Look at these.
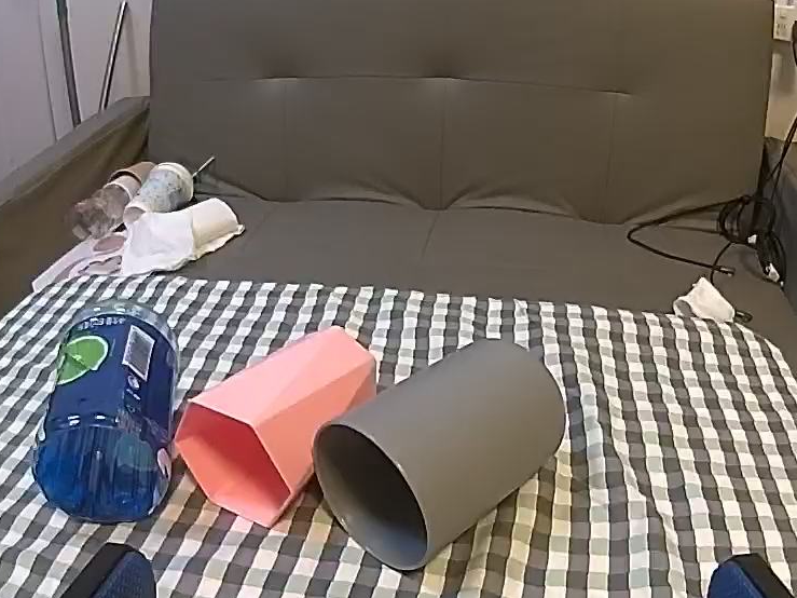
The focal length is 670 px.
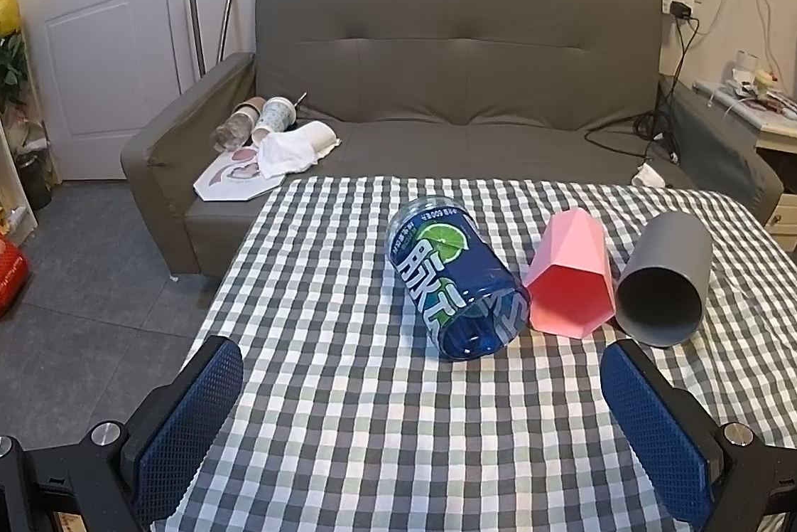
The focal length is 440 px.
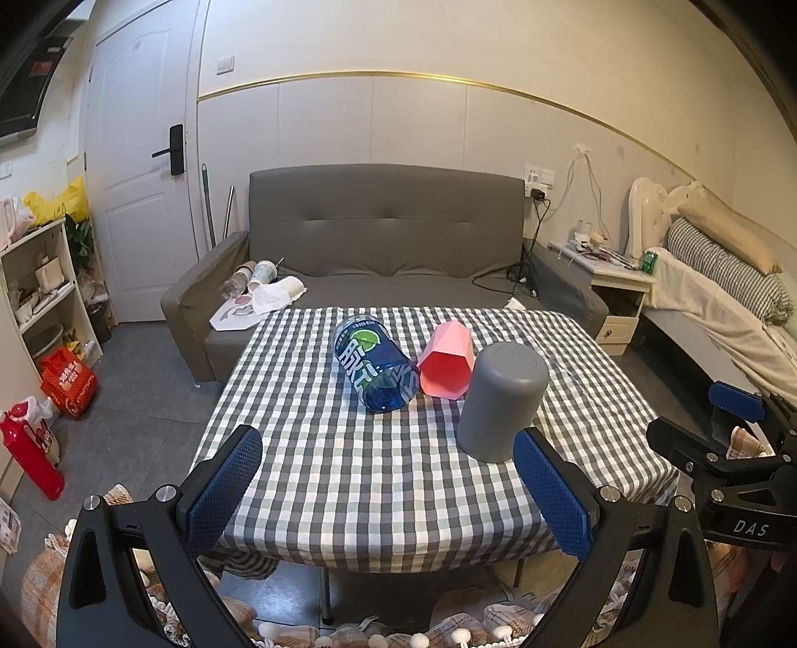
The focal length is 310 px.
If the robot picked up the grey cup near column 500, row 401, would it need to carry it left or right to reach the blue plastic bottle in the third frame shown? Left
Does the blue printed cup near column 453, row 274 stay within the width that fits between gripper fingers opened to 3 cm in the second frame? No
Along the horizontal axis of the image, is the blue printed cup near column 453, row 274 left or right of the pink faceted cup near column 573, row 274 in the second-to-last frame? Left
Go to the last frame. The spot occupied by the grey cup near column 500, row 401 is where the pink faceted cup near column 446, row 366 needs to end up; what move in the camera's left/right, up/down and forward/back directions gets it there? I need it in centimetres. 2.7 cm right, then 2.1 cm down, then 9.9 cm back
